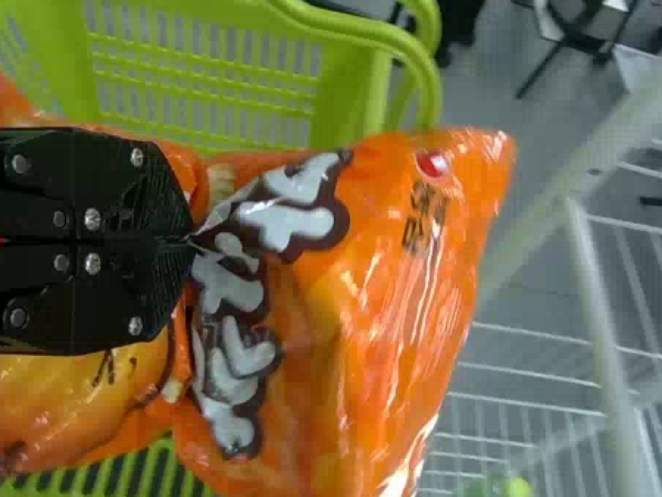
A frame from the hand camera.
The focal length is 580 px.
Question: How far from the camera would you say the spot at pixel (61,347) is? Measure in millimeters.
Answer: 132 mm

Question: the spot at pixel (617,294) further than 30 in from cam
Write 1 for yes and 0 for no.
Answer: 1

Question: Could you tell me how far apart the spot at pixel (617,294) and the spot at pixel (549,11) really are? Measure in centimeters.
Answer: 130.9 cm

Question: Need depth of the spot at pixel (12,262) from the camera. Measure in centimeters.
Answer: 11.6 cm

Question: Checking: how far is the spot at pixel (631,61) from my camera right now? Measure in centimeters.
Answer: 209.9 cm

